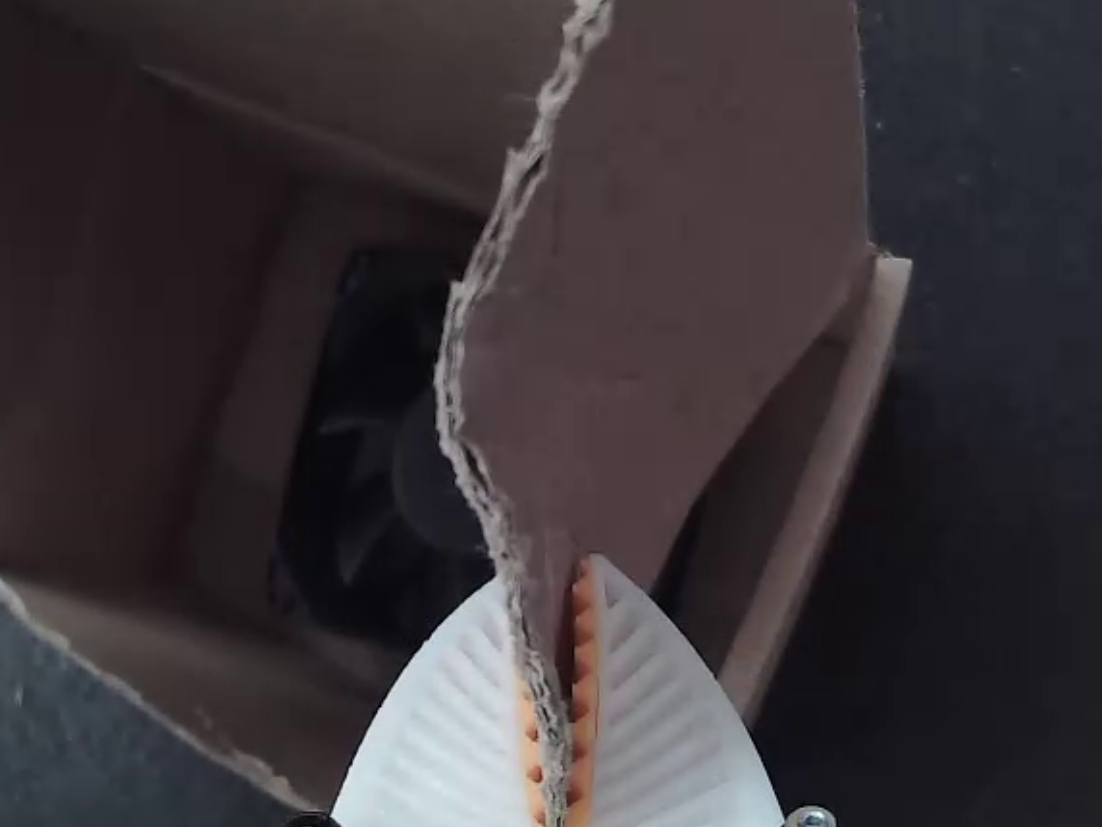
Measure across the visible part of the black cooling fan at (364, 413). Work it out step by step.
True span: about 9.1 cm
Edges: (345, 275), (397, 649)
Apparent span = sqrt((397 - 345)^2 + (649 - 275)^2) = 378 px
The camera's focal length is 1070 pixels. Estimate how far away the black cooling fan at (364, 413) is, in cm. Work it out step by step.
Depth = focal length * true span / apparent span = 1070 * 9.1 / 378 = 25.8 cm
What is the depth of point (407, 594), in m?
0.250
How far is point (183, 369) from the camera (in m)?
0.270
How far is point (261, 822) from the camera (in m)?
0.272
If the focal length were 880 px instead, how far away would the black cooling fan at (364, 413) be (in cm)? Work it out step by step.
Depth = focal length * true span / apparent span = 880 * 9.1 / 378 = 21.2 cm
